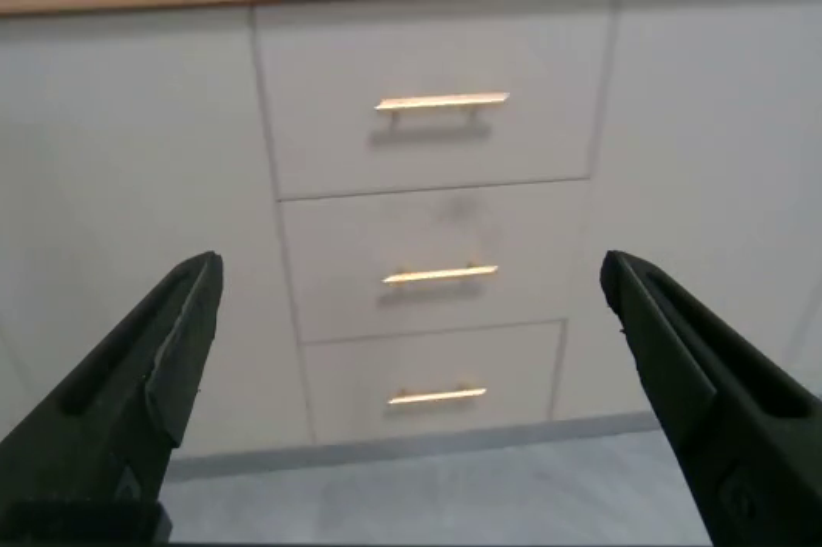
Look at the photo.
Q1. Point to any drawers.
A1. 436,246

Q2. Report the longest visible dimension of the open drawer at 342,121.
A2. I don't see any open drawer in this image.

